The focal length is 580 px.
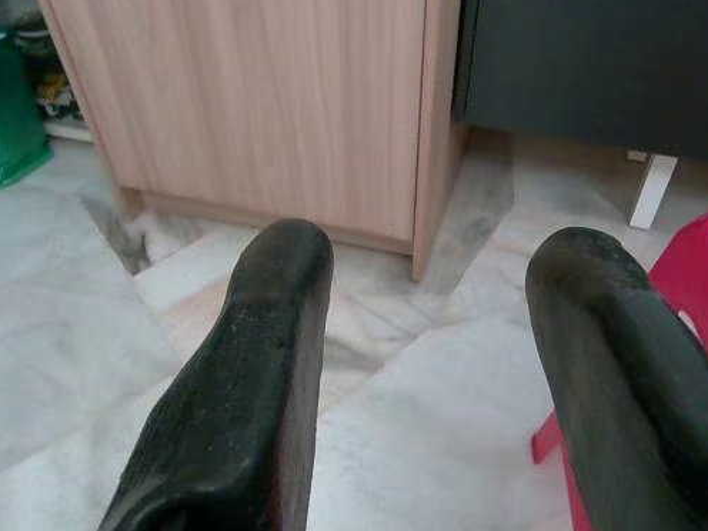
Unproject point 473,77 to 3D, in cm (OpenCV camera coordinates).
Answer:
(18.7, -29.4, 87.9)

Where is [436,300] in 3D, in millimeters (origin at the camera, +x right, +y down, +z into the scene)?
(137, 58, 961)

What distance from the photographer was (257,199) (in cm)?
97.7

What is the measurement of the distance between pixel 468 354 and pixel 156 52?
0.64 m

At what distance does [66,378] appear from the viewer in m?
0.87

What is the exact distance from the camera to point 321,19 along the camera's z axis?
2.355 feet

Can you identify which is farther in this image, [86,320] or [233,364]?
[86,320]

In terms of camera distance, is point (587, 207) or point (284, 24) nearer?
point (284, 24)

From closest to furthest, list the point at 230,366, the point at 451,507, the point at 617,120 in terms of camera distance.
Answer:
the point at 230,366 → the point at 451,507 → the point at 617,120

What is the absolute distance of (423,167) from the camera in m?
0.83

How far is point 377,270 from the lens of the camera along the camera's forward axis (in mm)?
1012

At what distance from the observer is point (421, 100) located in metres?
0.76

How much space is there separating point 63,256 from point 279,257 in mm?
1089

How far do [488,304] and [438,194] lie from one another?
0.20 metres

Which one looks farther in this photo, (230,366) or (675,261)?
(675,261)

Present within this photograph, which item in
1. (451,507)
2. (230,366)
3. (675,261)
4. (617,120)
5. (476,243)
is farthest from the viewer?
(476,243)

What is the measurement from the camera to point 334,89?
78.3 cm

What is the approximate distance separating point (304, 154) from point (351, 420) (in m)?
0.39

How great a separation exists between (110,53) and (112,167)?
23.3cm

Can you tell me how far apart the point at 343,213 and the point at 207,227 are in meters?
0.31

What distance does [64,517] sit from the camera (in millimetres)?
731

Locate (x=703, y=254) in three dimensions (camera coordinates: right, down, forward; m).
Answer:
(0.260, -0.008, 0.413)

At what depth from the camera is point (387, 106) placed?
0.77 meters
